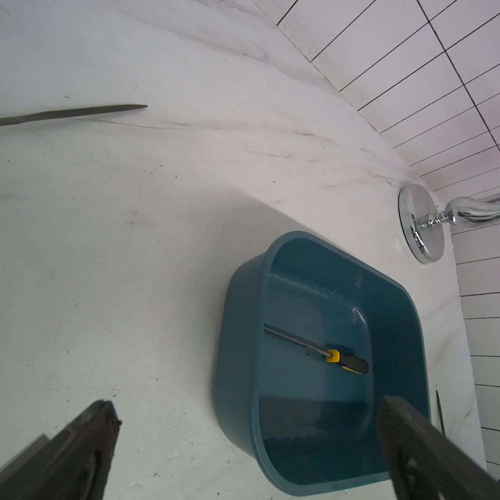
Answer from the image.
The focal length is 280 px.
Question: Forward gap along the approach axis between gripper tips and the dark teal storage box seen at x=296, y=408 in millimetres?
Answer: The along-axis distance from the fingertips to the dark teal storage box seen at x=296, y=408 works out to 110 millimeters.

Question: can u tell if the dark teal storage box seen at x=296, y=408 is left or right of gripper
Answer: Aligning the TCP with the dark teal storage box seen at x=296, y=408 requires a shift to the right.

